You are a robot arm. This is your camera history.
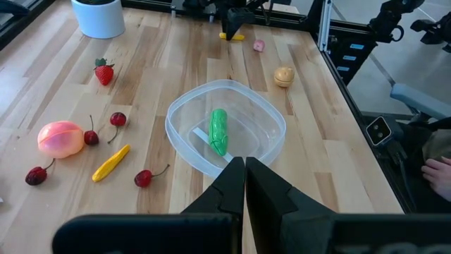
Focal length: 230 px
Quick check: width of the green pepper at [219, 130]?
about 0.030 m
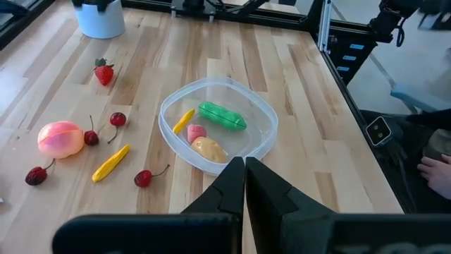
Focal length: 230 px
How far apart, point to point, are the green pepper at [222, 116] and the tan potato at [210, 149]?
about 0.071 m
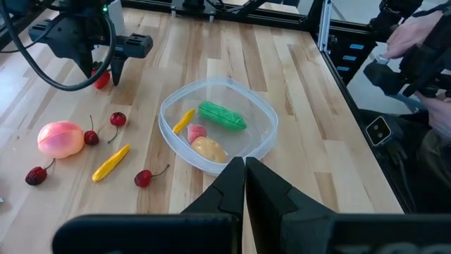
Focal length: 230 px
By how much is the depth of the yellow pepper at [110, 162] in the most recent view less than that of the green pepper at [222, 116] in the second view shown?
0.067 m
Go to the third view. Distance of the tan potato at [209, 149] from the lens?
about 0.349 m
